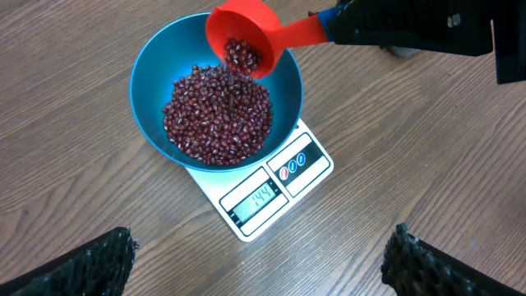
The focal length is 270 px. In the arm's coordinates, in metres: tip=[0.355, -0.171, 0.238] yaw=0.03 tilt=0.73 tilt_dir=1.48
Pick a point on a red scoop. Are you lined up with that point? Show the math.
Red scoop: at (243, 20)
Where the gripper would land if lowered straight down: (240, 227)
Error right in the image ≈ -0.009 m
Error up in the image ≈ 0.148 m
Image right, in the arm's axes = (cos(yaw), sin(yaw)) = (cos(0.03), sin(0.03)) = (1.000, 0.030)
Image up, in the arm's axes = (-sin(yaw), cos(yaw)) = (-0.030, 1.000)
Move = error right × image right + error up × image up = -0.009 × (1.000, 0.030) + 0.148 × (-0.030, 1.000) = (-0.013, 0.148) m
Target = tip + move = (0.355, -0.171) + (-0.013, 0.148) = (0.342, -0.023) m
Length of the move = √((-0.013)² + 0.148²) = 0.149 m
Lined up (within 0.02 m)? 0.149 ≥ 0.02, so no
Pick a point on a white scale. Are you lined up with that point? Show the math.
White scale: at (252, 193)
Where the gripper would land if lowered straight down: (240, 227)
Error right in the image ≈ 0.013 m
Error up in the image ≈ 0.041 m
Image right, in the arm's axes = (cos(yaw), sin(yaw)) = (cos(0.03), sin(0.03)) = (1.000, 0.030)
Image up, in the arm's axes = (-sin(yaw), cos(yaw)) = (-0.030, 1.000)
Move = error right × image right + error up × image up = 0.013 × (1.000, 0.030) + 0.041 × (-0.030, 1.000) = (0.012, 0.041) m
Target = tip + move = (0.355, -0.171) + (0.012, 0.041) = (0.367, -0.130) m
Length of the move = √(0.012² + 0.041²) = 0.043 m
Lined up (within 0.02 m)? 0.043 ≥ 0.02, so no
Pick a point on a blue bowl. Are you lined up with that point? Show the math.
Blue bowl: at (176, 49)
Where the gripper would land if lowered straight down: (240, 227)
Error right in the image ≈ -0.079 m
Error up in the image ≈ 0.188 m
Image right, in the arm's axes = (cos(yaw), sin(yaw)) = (cos(0.03), sin(0.03)) = (1.000, 0.030)
Image up, in the arm's axes = (-sin(yaw), cos(yaw)) = (-0.030, 1.000)
Move = error right × image right + error up × image up = -0.079 × (1.000, 0.030) + 0.188 × (-0.030, 1.000) = (-0.085, 0.186) m
Target = tip + move = (0.355, -0.171) + (-0.085, 0.186) = (0.270, 0.015) m
Length of the move = √((-0.085)² + 0.186²) = 0.205 m
Lined up (within 0.02 m)? 0.205 ≥ 0.02, so no
